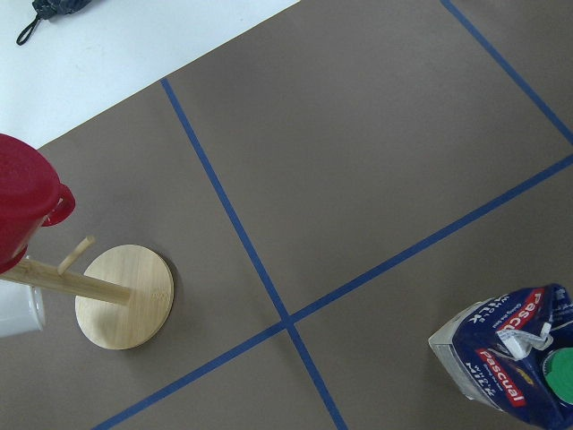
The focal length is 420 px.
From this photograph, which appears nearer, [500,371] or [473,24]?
[500,371]

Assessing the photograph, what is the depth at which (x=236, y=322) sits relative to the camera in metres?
0.492

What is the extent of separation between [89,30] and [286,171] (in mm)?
549

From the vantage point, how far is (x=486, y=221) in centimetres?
48.1

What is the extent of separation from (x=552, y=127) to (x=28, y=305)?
23.84 inches

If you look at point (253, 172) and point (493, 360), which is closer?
point (493, 360)

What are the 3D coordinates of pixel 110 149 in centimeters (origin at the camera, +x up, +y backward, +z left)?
(9.8, -59.5, 25.2)

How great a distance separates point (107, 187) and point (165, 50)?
31.3 cm

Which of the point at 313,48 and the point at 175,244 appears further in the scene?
the point at 313,48

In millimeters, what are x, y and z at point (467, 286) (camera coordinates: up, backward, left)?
(-76, -463, -201)

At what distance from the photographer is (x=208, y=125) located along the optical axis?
581mm

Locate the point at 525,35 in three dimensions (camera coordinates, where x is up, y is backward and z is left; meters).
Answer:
(0.239, -0.544, -0.314)

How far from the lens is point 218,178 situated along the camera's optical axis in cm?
55.4

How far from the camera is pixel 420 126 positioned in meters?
0.529

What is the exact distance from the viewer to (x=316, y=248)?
50.4 centimetres

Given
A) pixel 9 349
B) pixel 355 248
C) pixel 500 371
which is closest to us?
pixel 500 371

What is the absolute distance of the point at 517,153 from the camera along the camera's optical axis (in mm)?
499

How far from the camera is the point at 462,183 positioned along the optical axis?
1.637 ft

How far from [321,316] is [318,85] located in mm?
309

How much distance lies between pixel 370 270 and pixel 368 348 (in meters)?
0.087

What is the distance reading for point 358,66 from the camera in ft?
1.871

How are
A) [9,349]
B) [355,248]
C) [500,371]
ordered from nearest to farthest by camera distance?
[500,371] < [355,248] < [9,349]

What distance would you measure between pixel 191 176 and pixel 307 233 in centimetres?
17.8
